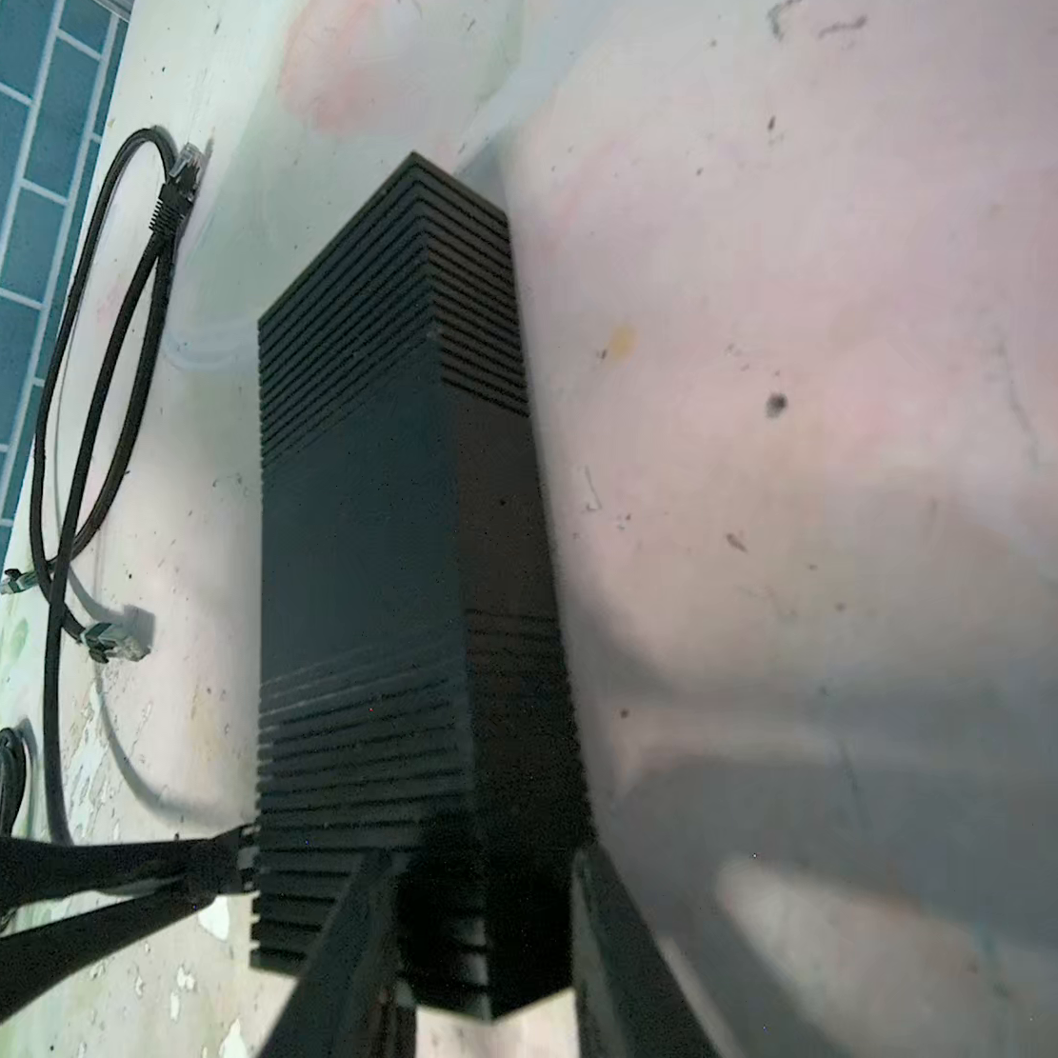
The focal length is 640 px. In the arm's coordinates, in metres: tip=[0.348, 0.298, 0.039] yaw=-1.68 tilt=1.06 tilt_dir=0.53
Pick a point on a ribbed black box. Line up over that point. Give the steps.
Ribbed black box: at (417, 746)
Spot straight below the gripper: (467, 881)
Offset right in the image ≈ -0.004 m
Offset up in the image ≈ 0.018 m
Image right, in the arm's axes = (cos(yaw), sin(yaw)) = (cos(-1.68), sin(-1.68)) = (-0.109, -0.994)
Image up, in the arm's axes = (-sin(yaw), cos(yaw)) = (0.994, -0.109)
Move = offset right * image right + offset up * image up = -0.004 * (-0.109, -0.994) + 0.018 * (0.994, -0.109) = (0.018, 0.002) m
Goal = tip + move = (0.348, 0.298) + (0.018, 0.002) = (0.366, 0.300) m
Length of the move = sqrt(0.018^2 + 0.002^2) = 0.018 m
Lined up before the move (within 0.02 m)? 0.018 < 0.02, so yes
